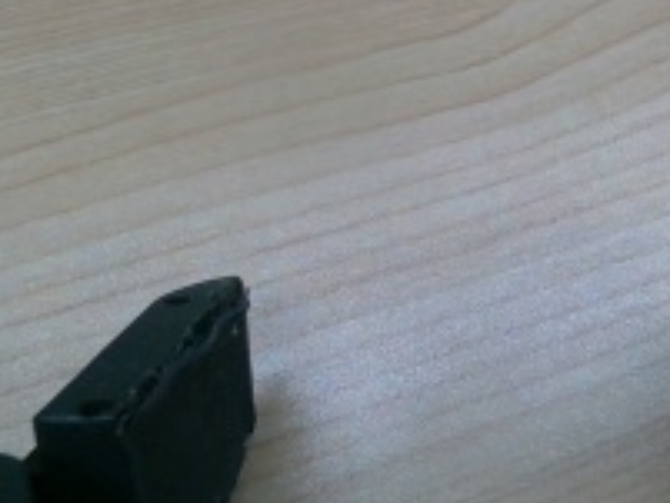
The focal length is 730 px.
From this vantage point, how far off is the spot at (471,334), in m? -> 0.112 m
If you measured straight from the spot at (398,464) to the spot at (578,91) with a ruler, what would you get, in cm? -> 7.9 cm
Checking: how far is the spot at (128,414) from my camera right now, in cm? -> 6.5 cm
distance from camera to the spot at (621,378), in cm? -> 10.5 cm
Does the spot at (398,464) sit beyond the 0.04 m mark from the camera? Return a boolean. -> true
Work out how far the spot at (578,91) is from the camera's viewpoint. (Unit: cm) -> 13.5 cm
